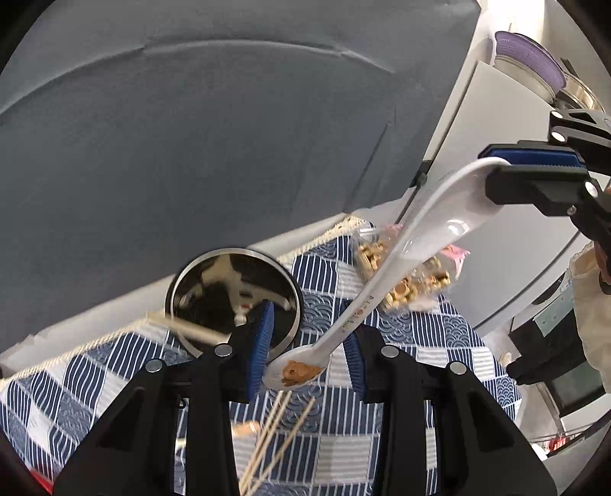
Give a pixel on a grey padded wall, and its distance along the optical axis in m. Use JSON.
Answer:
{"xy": [229, 134], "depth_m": 0.217}

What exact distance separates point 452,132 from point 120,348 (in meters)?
0.84

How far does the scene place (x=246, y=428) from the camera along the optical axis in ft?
0.69

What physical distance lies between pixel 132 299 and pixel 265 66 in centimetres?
35.4

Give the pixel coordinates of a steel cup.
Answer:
(233, 298)

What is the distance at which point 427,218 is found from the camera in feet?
0.25

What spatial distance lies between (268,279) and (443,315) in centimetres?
37.1

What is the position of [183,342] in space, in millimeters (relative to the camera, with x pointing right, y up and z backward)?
(-80, -63, -132)

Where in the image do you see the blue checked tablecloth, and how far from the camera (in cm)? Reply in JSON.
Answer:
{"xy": [348, 413], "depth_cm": 25.0}

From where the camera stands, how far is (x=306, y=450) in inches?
8.18

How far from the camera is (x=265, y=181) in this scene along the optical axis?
0.984 ft

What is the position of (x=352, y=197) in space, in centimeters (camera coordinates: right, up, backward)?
(9.8, 10.4, -46.5)

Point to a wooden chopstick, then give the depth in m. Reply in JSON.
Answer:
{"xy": [191, 330], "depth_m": 0.142}

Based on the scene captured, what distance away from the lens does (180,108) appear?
16.4cm

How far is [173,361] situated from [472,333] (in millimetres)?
531

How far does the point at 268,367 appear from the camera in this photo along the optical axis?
8.8 centimetres

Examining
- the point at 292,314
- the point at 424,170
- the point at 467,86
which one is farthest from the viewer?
the point at 424,170

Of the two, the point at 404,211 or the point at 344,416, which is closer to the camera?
the point at 344,416

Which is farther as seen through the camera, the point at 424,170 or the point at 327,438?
the point at 424,170

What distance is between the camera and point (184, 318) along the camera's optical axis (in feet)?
0.51

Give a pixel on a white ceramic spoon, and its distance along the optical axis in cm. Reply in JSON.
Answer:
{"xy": [401, 263], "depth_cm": 8.1}

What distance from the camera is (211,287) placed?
0.639 feet

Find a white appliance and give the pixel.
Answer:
(503, 114)
